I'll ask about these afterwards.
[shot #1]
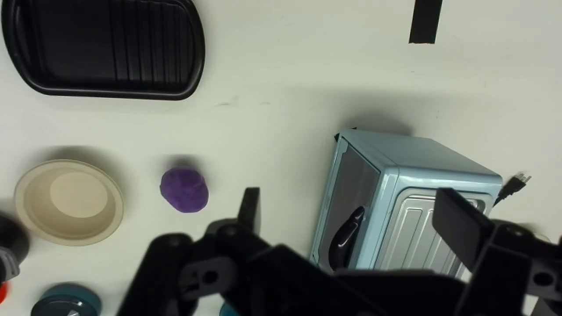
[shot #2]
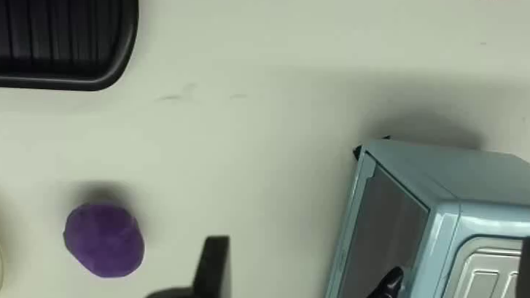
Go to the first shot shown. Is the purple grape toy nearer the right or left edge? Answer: Left.
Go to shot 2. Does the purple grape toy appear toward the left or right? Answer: Left.
